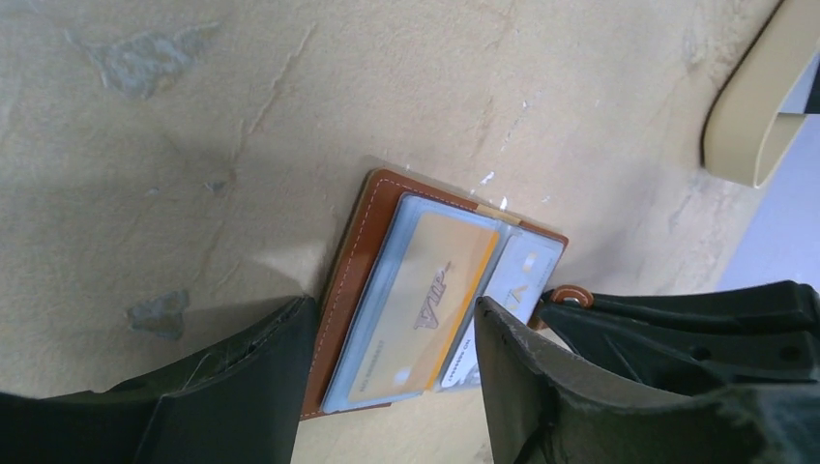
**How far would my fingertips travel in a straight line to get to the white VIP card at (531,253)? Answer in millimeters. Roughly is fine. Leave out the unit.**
100

